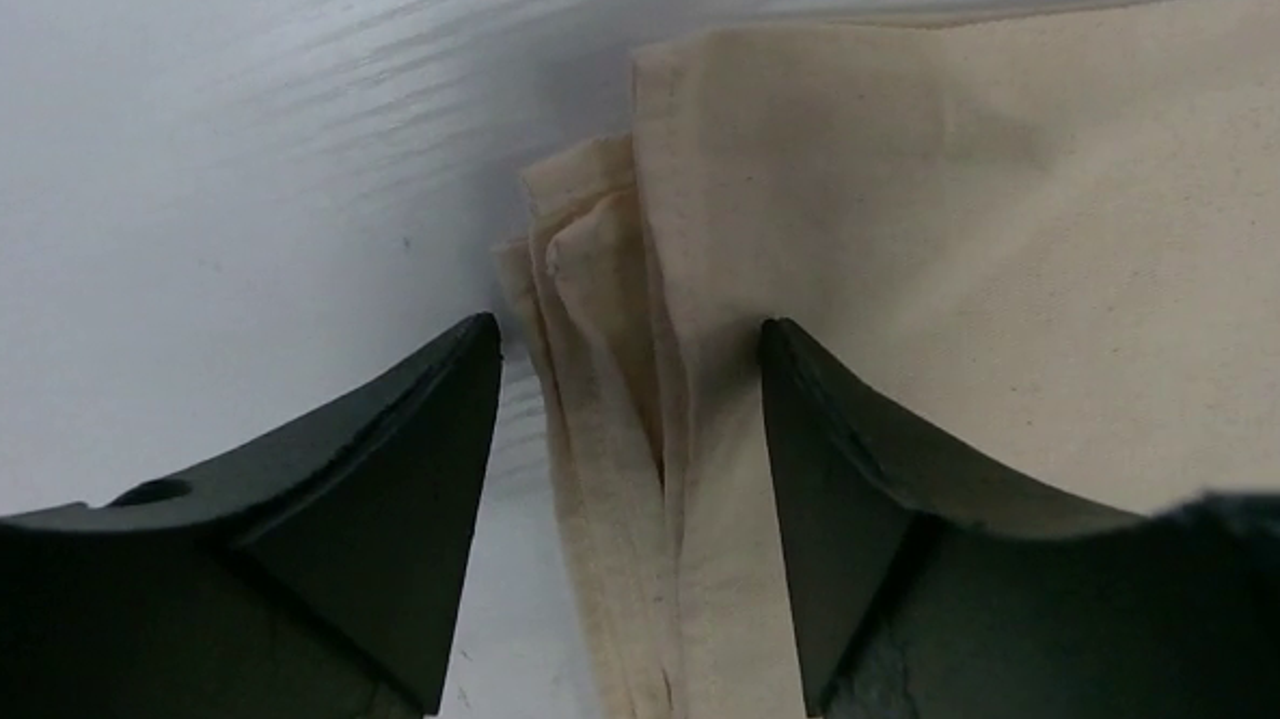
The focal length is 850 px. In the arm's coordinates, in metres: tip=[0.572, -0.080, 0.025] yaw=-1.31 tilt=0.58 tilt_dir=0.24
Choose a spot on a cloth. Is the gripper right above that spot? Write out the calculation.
Cloth: at (1065, 227)
Going straight down, the gripper lands at: (631, 334)
Offset right in the image ≈ 0.073 m
Offset up in the image ≈ 0.021 m
Image right, in the arm's axes = (cos(yaw), sin(yaw)) = (cos(-1.31), sin(-1.31)) = (0.258, -0.966)
Image up, in the arm's axes = (-sin(yaw), cos(yaw)) = (0.966, 0.258)
Move = offset right × image right + offset up × image up = 0.073 × (0.258, -0.966) + 0.021 × (0.966, 0.258) = (0.039, -0.065) m
Target = tip + move = (0.572, -0.080) + (0.039, -0.065) = (0.611, -0.145) m
Length of the move = √(0.039² + (-0.065)²) = 0.076 m
Lined up (within 0.02 m)? 0.076 ≥ 0.02, so no
